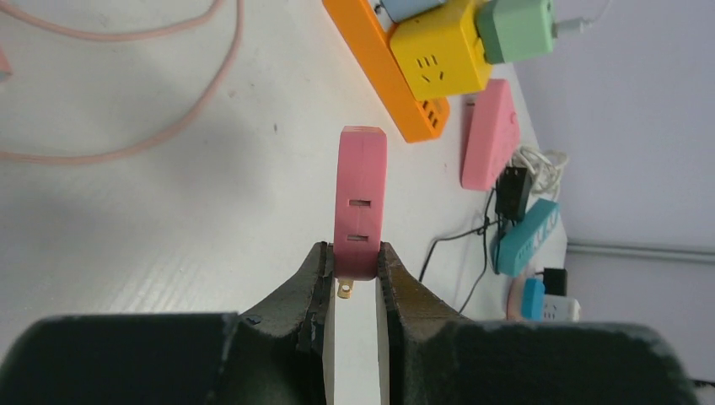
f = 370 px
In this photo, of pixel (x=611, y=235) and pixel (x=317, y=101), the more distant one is pixel (x=611, y=235).
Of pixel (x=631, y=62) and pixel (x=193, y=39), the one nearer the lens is pixel (x=193, y=39).
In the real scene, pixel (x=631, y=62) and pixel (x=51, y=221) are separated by 76 cm, point to point.
